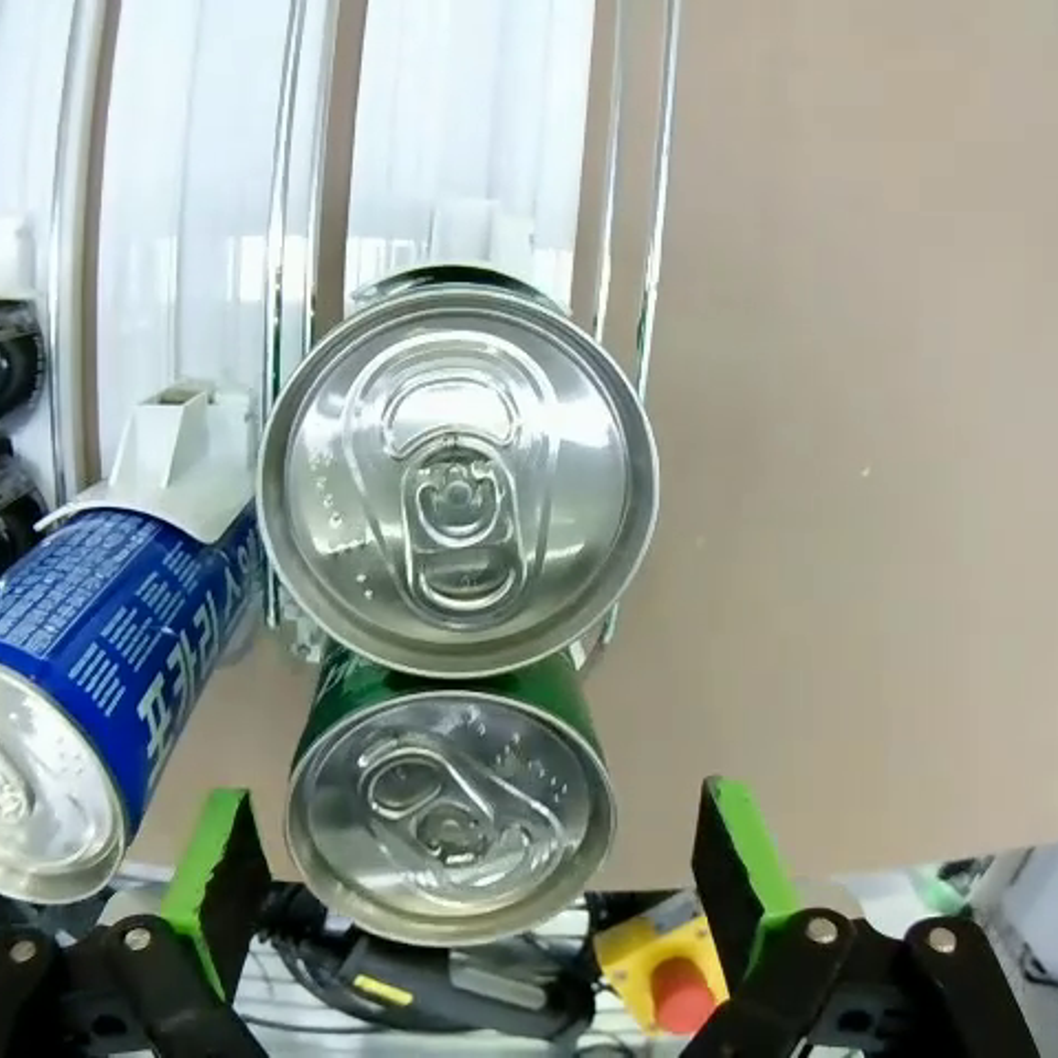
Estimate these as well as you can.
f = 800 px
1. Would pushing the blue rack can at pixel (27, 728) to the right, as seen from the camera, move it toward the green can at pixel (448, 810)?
yes
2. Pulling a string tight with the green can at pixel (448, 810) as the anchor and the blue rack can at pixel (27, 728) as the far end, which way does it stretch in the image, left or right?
left
